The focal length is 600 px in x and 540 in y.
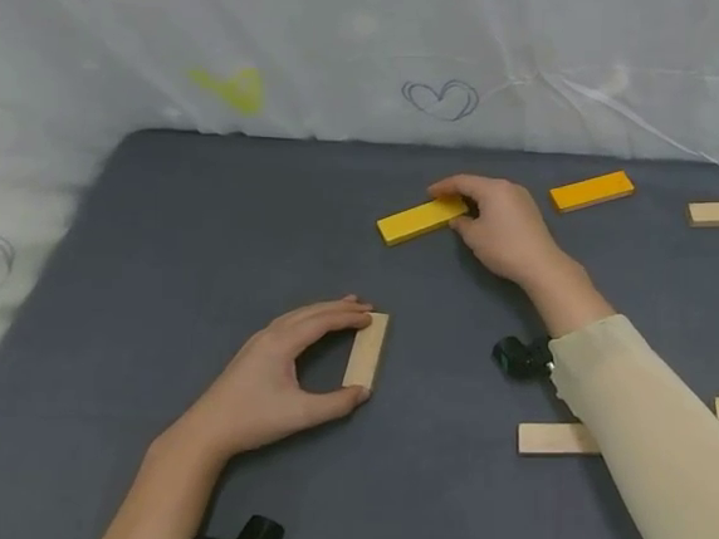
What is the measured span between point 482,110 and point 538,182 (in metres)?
0.11

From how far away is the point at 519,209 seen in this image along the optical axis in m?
0.52

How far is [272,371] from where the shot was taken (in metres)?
0.49

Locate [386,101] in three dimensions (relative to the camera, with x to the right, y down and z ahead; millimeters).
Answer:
(26, -194, 614)

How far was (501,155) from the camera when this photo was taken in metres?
0.66

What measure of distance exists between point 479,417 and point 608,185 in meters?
0.29

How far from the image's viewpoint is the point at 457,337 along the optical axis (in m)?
0.56

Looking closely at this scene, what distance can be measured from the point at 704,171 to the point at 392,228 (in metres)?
0.35

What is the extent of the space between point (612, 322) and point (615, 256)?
0.521 ft

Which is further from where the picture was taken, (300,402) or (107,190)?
(107,190)

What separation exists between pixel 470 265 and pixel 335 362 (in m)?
0.17

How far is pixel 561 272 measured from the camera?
1.596 ft

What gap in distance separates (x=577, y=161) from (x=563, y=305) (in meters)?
0.24

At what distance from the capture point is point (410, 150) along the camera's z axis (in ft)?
2.24

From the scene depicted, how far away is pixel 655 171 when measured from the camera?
595mm

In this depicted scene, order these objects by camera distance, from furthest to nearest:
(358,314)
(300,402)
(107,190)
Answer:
(107,190), (358,314), (300,402)

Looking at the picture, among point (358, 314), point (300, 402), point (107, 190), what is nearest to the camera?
point (300, 402)

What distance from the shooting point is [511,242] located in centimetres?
50.7

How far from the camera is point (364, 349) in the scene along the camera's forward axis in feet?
1.81

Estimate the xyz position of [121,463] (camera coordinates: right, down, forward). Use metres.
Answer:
(-0.178, 0.164, 0.543)

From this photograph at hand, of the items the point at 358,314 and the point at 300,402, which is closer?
the point at 300,402

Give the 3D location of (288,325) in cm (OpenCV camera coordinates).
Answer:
(-5.6, 5.0, 53.1)
